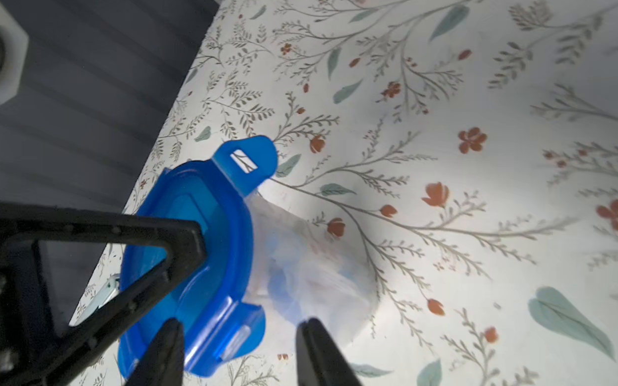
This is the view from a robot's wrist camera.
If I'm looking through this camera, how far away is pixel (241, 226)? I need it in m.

0.131

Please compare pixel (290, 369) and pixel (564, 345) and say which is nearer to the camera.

pixel (564, 345)

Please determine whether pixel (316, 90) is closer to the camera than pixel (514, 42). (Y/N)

N

